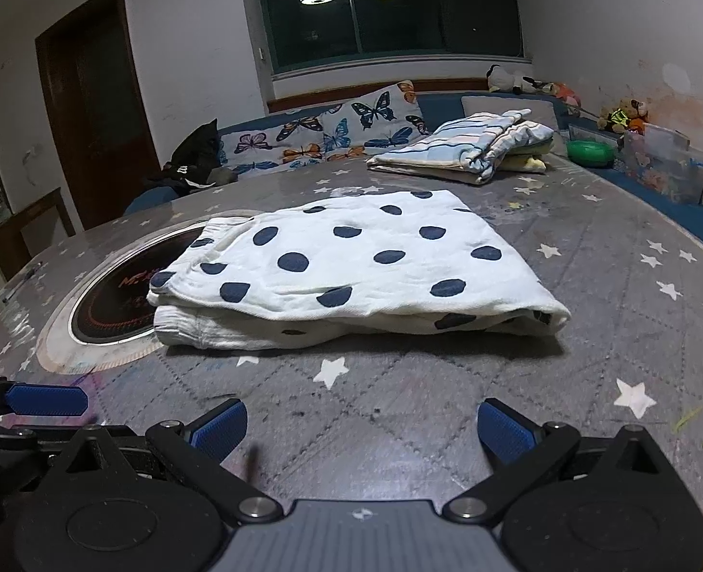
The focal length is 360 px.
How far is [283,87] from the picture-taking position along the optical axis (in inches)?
90.68

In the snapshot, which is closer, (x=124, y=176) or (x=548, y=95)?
(x=548, y=95)

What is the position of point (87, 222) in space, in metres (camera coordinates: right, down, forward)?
(-2.055, -0.541, 2.212)

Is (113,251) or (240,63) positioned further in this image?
(240,63)

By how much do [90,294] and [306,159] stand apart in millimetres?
1621

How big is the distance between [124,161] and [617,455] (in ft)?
9.193

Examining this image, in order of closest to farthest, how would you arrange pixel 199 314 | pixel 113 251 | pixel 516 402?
pixel 516 402, pixel 199 314, pixel 113 251

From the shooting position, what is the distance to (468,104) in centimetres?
179.1

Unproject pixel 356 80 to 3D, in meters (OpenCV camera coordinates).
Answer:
(0.028, -1.487, 2.286)

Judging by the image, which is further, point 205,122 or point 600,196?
point 205,122

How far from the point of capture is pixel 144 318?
0.928ft

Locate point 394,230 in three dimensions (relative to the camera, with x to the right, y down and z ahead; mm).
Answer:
(31, -41, 262)

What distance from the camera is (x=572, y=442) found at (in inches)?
2.62

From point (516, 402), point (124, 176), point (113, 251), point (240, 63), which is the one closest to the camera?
point (516, 402)

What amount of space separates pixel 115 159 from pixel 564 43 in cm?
324.7

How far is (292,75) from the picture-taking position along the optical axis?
227.1 cm

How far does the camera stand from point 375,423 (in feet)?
0.513

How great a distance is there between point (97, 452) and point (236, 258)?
7.77 inches

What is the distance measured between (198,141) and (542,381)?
2107mm

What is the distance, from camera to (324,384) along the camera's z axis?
183 mm

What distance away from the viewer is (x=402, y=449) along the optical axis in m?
0.142

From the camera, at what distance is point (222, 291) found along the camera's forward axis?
0.206 m

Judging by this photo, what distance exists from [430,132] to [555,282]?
1.896 metres
